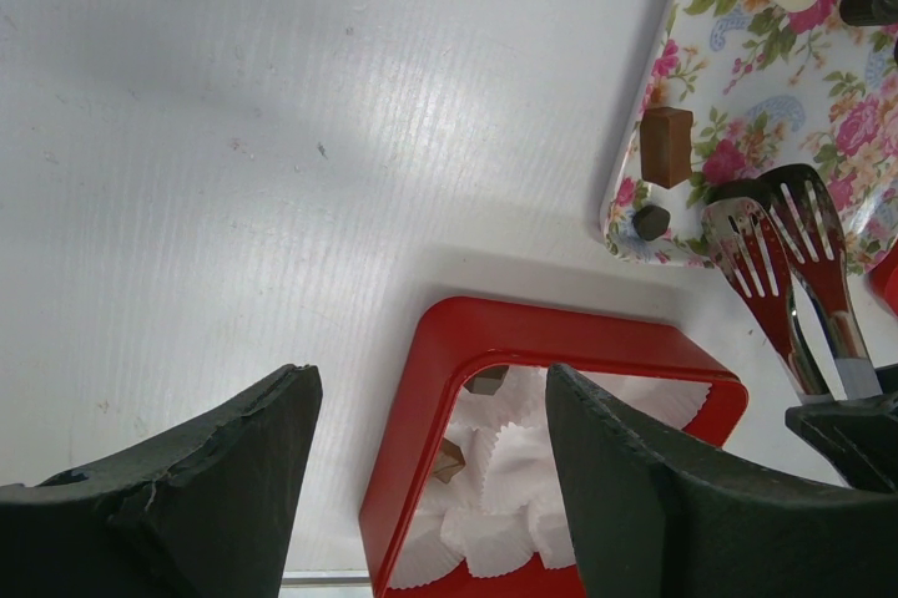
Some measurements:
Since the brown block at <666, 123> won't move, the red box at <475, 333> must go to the right in the image to meet it.
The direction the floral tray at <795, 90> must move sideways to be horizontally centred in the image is left.
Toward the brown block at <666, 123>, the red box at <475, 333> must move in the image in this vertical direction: up.
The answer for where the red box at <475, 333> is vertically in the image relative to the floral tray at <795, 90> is down.
